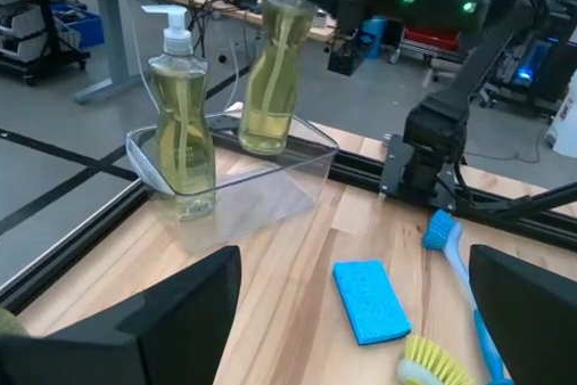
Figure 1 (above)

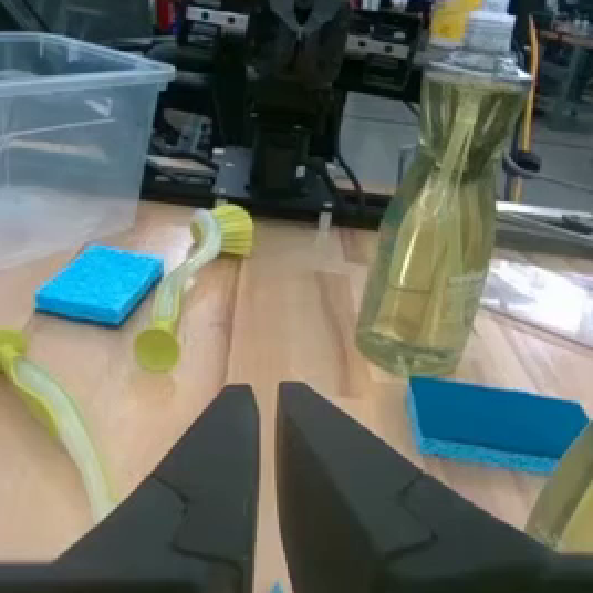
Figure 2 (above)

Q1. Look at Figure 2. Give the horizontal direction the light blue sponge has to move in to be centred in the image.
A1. right

